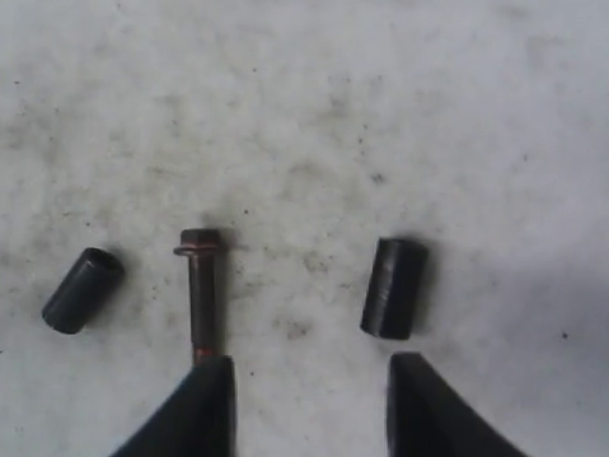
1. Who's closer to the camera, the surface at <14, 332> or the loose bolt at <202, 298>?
The loose bolt at <202, 298>
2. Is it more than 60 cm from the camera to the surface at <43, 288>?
No
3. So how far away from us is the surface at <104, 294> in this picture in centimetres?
26 cm
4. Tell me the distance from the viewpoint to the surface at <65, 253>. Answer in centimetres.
28 cm
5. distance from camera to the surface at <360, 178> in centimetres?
23 cm
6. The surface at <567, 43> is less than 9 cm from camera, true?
No
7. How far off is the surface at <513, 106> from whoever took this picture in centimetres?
21 cm
